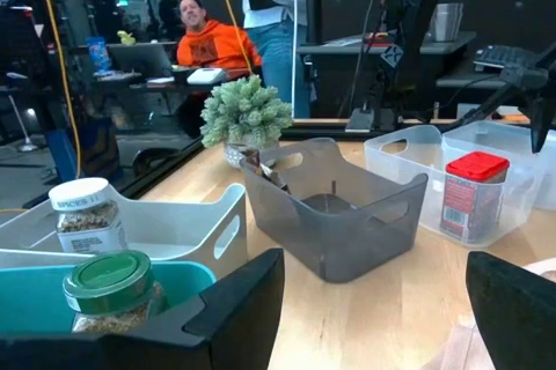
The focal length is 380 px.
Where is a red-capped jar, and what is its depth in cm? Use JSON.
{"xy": [476, 171], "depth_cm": 39.2}
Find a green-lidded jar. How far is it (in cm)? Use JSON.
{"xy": [114, 291], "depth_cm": 19.7}
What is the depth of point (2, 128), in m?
3.526
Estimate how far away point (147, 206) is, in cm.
41.5
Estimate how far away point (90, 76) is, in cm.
229.0
